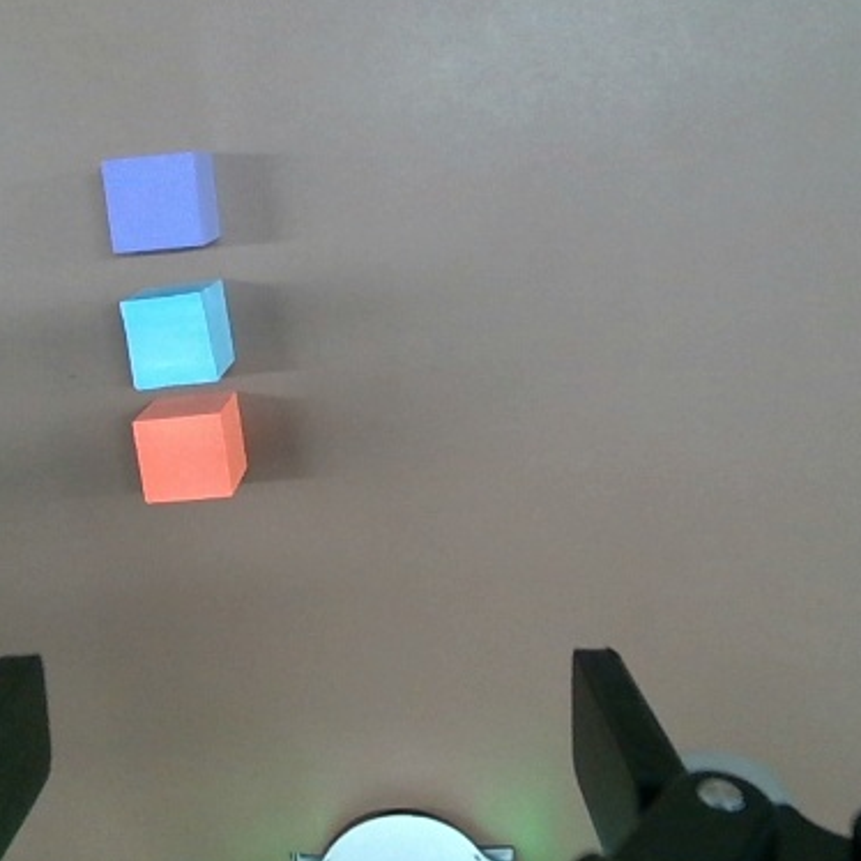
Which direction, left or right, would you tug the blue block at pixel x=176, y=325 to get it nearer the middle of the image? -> right
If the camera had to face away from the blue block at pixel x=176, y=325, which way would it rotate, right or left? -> right
